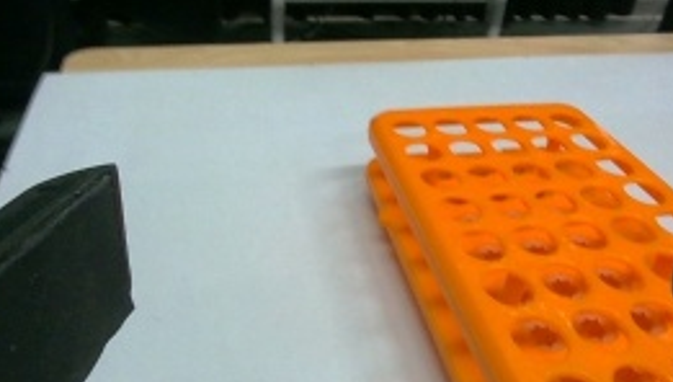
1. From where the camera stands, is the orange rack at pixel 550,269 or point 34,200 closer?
point 34,200
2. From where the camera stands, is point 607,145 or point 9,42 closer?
point 607,145
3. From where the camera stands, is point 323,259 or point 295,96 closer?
point 323,259
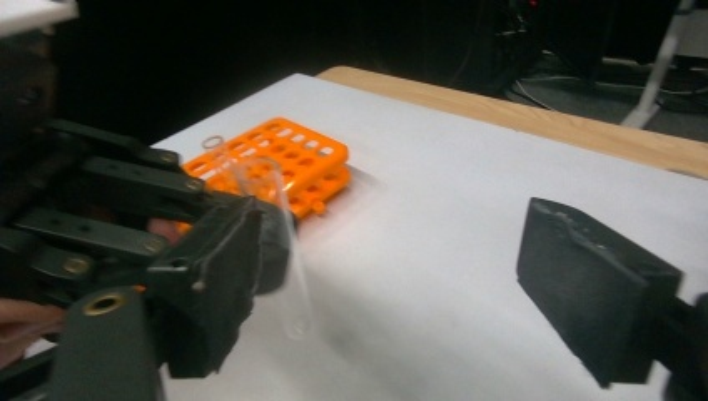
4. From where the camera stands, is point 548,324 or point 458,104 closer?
point 548,324
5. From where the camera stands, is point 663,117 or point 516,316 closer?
point 516,316
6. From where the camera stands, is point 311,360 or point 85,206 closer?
point 85,206
